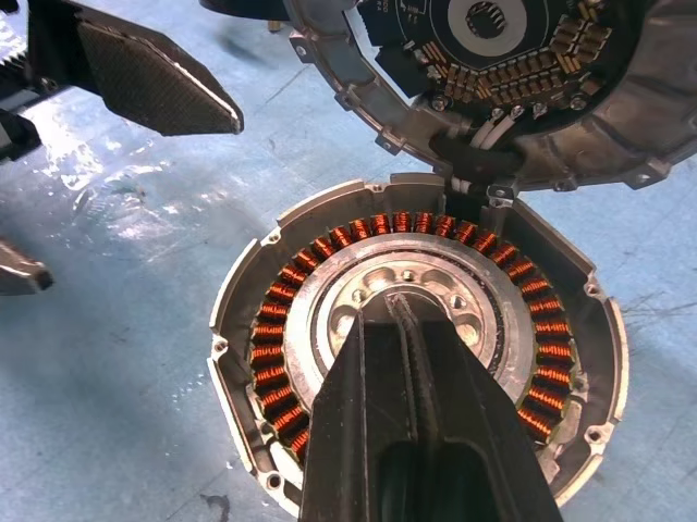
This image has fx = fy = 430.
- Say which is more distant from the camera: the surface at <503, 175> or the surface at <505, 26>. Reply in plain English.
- The surface at <503, 175>, I'd say.
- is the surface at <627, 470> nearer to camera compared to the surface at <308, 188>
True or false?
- True
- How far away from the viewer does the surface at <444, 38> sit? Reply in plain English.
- About 9.7cm from the camera.
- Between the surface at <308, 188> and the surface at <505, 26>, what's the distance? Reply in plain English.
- The distance is about 10.5cm.
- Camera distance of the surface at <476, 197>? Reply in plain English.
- About 12.6cm.
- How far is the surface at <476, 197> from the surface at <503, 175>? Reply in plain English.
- I'd say 1.2cm.
